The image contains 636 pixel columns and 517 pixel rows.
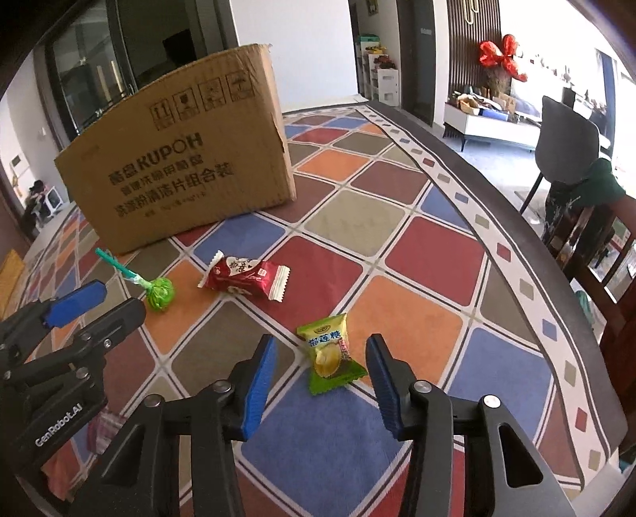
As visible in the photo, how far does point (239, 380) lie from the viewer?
0.079 m

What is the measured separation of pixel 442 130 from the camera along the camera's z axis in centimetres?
199.4

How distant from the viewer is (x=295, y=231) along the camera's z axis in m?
0.200

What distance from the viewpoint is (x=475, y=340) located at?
0.123 metres

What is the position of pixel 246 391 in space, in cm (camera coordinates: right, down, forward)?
(-2.5, 4.0, 7.3)

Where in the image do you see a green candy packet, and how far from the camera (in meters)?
(330, 354), 0.117 meters

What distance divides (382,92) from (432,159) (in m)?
3.394

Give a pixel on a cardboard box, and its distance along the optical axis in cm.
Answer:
(179, 167), 16.5 cm

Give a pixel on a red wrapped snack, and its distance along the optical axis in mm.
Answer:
(243,276), 151 mm

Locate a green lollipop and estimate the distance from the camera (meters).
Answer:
(159,292), 0.152 meters

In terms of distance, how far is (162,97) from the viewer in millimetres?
115

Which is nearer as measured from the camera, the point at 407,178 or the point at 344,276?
the point at 344,276

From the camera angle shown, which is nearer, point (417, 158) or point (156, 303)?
point (156, 303)

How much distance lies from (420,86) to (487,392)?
11.263 ft

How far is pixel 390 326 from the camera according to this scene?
0.455 feet

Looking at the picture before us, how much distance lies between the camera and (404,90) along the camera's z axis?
248.6cm

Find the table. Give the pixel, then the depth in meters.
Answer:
[398,239], 0.181 meters

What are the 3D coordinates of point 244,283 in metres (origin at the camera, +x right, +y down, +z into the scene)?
(-0.049, 0.006, 0.152)

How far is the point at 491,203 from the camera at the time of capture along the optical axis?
197mm

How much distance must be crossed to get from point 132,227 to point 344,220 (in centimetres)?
21.5

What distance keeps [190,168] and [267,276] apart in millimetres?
117
